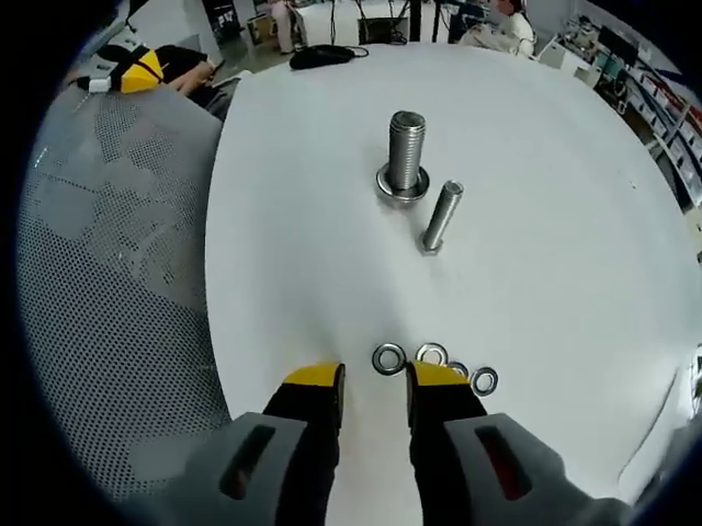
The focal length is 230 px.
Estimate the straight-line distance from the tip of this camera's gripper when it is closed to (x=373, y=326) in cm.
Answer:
1.9

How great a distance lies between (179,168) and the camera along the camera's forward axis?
0.605ft

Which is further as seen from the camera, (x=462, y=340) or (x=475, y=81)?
(x=475, y=81)

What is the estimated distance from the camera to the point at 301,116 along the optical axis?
0.220m

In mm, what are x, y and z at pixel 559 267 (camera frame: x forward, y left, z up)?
(140, -160, -5)

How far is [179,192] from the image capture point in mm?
184

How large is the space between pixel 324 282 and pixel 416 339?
0.222ft

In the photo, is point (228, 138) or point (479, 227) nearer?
point (479, 227)

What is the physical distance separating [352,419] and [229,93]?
1.069m

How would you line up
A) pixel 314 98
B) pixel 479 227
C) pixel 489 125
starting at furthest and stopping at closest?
pixel 314 98 → pixel 489 125 → pixel 479 227

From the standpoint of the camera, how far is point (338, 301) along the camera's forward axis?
14.2cm

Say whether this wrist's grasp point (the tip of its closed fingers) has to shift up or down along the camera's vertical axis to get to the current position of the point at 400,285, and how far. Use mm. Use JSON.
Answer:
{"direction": "up", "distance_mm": 40}

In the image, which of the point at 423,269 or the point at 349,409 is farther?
the point at 423,269

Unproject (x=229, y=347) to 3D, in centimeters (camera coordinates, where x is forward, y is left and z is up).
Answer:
(13.3, 9.3, -6.0)

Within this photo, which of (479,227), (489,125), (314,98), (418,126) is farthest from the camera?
(314,98)

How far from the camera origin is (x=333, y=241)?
0.517 ft

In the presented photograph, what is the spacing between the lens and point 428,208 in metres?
0.163

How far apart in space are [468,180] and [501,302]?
0.104m

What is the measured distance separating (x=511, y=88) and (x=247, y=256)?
46.1 centimetres

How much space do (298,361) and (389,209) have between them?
0.120 meters

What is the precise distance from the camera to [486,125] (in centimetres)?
20.3

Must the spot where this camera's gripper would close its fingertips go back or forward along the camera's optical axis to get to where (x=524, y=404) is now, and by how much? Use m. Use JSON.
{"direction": "back", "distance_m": 0.020}

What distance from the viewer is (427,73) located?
0.257 m

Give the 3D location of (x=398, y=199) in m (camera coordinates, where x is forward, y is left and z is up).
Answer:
(0.150, -0.022, 0.041)

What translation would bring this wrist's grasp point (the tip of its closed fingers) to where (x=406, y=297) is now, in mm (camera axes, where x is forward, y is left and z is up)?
(13, -14, 33)

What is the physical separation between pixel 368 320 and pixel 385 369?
0.105ft

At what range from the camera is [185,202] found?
0.628 feet
